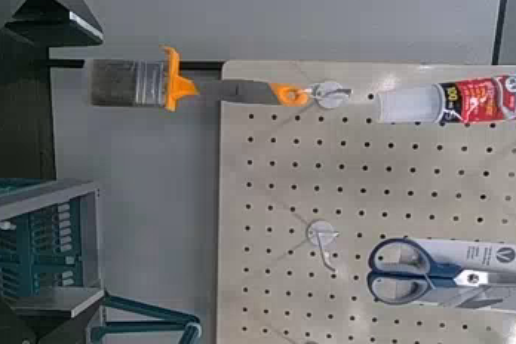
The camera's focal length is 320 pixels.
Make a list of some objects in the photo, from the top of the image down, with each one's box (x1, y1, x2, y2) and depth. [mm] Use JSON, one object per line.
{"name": "orange handled paint brush", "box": [89, 46, 311, 111], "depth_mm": 332}
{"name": "white wall hook", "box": [307, 221, 340, 273], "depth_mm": 411}

